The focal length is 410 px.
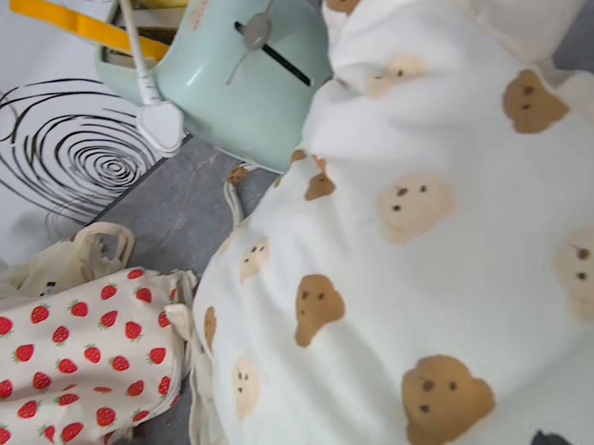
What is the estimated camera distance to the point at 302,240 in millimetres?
240

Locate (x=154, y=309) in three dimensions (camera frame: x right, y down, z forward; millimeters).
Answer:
(-152, 88, 459)

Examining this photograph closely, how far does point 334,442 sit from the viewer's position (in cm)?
18.0

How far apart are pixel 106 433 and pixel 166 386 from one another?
62mm

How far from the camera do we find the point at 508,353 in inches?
6.19

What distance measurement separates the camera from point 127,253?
61.5cm

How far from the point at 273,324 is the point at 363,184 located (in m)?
0.096

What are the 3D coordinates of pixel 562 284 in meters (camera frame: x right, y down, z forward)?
(0.111, 0.024, 0.159)

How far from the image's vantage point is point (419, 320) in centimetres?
17.7

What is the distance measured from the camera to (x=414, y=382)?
0.171m

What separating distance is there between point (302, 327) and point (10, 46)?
1.660 feet

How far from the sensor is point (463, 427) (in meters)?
0.155

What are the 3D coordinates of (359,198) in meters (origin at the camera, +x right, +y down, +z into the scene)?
(0.033, -0.012, 0.210)

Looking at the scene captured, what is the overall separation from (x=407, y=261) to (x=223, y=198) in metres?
0.350

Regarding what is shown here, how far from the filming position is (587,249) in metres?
0.161

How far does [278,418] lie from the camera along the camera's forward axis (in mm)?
227

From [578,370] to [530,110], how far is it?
0.115 meters

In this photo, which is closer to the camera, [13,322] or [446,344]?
[446,344]

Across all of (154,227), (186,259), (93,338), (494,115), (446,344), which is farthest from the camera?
(154,227)

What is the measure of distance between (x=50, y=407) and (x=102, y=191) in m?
0.410

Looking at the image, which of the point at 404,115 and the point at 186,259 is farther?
the point at 186,259

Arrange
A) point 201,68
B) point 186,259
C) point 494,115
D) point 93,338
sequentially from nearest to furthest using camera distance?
point 494,115 → point 201,68 → point 93,338 → point 186,259
